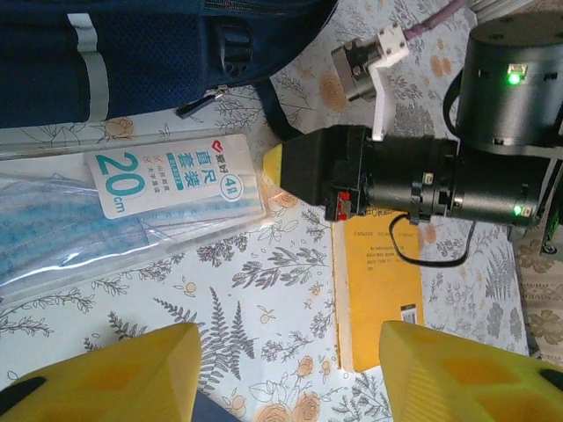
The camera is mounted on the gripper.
camera range to point (x=281, y=147) - 11 in.
camera range to the ruler pack @ (x=176, y=180) - 10 in.
depth to point (x=469, y=79) - 7 in.
